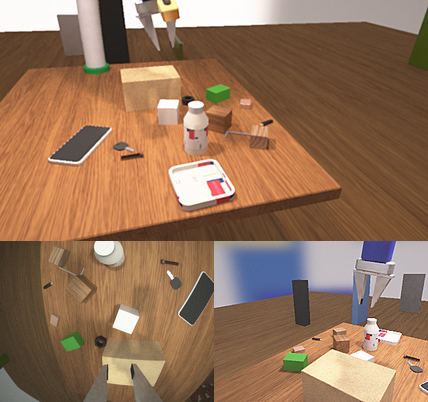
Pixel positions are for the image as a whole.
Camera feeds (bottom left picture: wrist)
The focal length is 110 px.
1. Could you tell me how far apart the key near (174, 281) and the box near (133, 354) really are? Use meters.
Estimated: 0.203m.
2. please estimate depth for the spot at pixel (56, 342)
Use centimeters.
Around 37.8cm.
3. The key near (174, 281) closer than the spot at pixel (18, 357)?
Yes
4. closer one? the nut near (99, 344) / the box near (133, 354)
It's the box.
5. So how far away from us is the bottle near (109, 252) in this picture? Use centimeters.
Estimated at 13.5cm.
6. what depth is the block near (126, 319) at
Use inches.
Maybe 9.3in.
